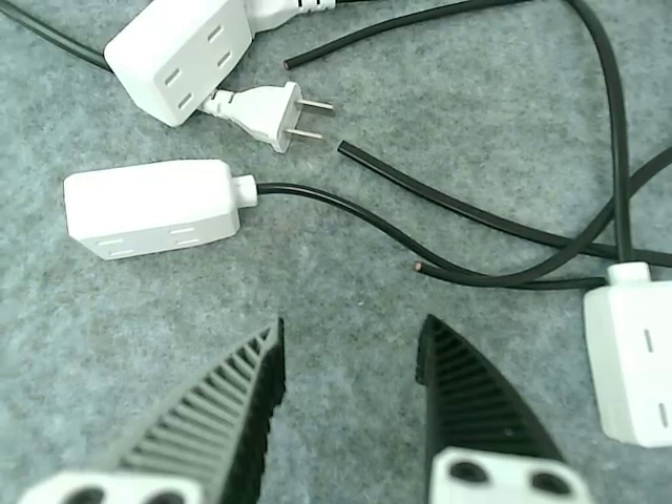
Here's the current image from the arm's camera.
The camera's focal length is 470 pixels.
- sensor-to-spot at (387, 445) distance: 15.6 centimetres.
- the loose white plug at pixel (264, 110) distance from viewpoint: 17.5 centimetres.
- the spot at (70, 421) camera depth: 15.4 centimetres.
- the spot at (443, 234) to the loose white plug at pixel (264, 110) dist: 8.1 centimetres.
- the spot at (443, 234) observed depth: 17.7 centimetres.
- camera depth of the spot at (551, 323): 16.9 centimetres.
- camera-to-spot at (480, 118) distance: 19.2 centimetres.
